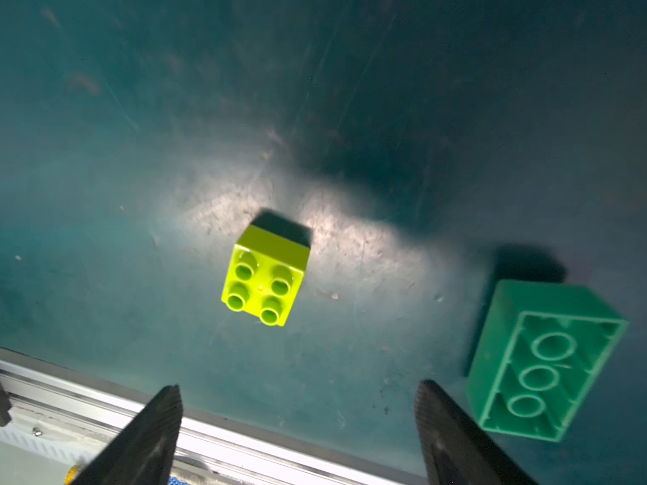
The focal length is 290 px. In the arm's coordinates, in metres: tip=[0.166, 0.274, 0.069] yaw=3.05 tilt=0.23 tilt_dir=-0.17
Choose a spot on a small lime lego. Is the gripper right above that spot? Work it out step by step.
Small lime lego: at (264, 281)
Where the gripper would land: (309, 291)
Gap right in the picture: about -0.017 m
Gap up in the picture: about 0.017 m
Picture right, in the arm's axes = (cos(yaw), sin(yaw)) = (cos(3.05), sin(3.05)) = (-0.996, 0.091)
Picture up, in the arm's axes = (-sin(yaw), cos(yaw)) = (-0.091, -0.996)
Move = gap right * picture right + gap up * picture up = -0.017 * (-0.996, 0.091) + 0.017 * (-0.091, -0.996) = (0.015, -0.018) m
Goal = tip + move = (0.166, 0.274) + (0.015, -0.018) = (0.181, 0.256) m
Length of the move = sqrt(0.015^2 + (-0.018)^2) = 0.023 m
Lined up (within 0.02 m)? 0.023 >= 0.02, so no
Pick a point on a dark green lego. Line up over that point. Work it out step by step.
Dark green lego: at (542, 364)
Where the gripper would land: (309, 291)
Gap right in the picture: about 0.094 m
Gap up in the picture: about -0.003 m
Picture right, in the arm's axes = (cos(yaw), sin(yaw)) = (cos(3.05), sin(3.05)) = (-0.996, 0.091)
Picture up, in the arm's axes = (-sin(yaw), cos(yaw)) = (-0.091, -0.996)
Move = gap right * picture right + gap up * picture up = 0.094 * (-0.996, 0.091) + (-0.003) * (-0.091, -0.996) = (-0.093, 0.012) m
Goal = tip + move = (0.166, 0.274) + (-0.093, 0.012) = (0.073, 0.286) m
Length of the move = sqrt((-0.093)^2 + 0.012^2) = 0.094 m
Lined up already (within 0.02 m)? 0.094 >= 0.02, so no
